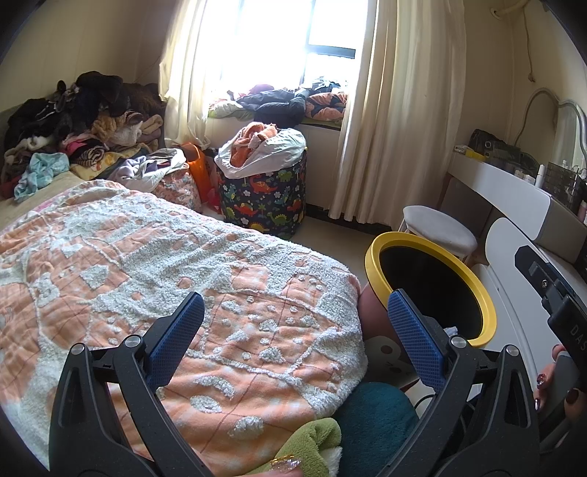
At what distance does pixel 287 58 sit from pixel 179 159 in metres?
1.49

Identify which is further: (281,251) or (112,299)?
(281,251)

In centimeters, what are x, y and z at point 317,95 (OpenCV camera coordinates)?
(15.8, -90.8, 128.1)

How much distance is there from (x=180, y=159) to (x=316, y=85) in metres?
1.08

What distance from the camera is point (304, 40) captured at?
5.241 ft

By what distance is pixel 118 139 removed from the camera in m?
1.13

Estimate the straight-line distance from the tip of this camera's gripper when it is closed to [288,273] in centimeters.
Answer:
20.3

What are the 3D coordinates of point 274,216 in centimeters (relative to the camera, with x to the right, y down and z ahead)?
(-9.9, -9.5, 123.6)

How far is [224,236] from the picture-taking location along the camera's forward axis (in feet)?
1.23

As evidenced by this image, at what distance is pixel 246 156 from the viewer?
3.620 ft

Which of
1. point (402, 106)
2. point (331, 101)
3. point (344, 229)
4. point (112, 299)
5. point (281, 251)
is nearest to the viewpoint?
point (112, 299)

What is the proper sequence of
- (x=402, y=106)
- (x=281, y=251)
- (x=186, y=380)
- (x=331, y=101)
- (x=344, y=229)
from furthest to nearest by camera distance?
(x=344, y=229), (x=331, y=101), (x=402, y=106), (x=281, y=251), (x=186, y=380)

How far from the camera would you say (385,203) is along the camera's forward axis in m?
1.33

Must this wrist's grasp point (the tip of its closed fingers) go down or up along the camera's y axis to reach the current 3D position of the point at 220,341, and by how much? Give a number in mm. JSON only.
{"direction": "down", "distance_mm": 81}

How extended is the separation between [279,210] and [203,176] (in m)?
0.70

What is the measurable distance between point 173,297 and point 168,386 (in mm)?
127

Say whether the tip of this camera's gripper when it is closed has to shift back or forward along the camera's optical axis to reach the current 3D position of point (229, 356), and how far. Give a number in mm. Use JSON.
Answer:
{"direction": "forward", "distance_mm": 69}

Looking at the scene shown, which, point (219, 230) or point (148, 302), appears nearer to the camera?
point (148, 302)

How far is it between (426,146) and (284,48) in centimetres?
171.2

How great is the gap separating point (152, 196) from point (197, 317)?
1.689ft

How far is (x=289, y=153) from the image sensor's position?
1094mm

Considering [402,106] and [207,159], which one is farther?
[207,159]

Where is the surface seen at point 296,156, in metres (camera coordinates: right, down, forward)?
(0.016, -0.400, 1.121)

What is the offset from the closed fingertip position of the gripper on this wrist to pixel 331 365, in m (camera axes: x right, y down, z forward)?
(0.042, 0.109, 0.085)

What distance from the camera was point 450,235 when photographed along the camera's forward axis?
2.277 ft

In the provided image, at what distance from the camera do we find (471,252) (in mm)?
654

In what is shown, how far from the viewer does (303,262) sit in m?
0.36
